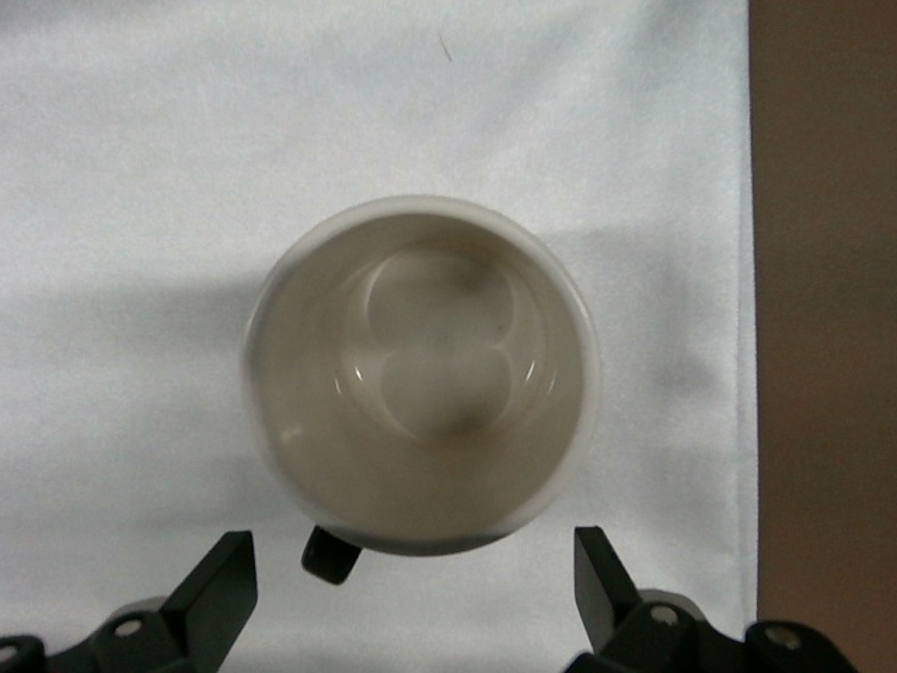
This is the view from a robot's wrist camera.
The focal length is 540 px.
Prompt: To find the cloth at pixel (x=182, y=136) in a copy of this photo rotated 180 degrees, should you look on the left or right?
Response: Right.

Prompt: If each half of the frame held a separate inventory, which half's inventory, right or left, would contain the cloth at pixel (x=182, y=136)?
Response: Left.

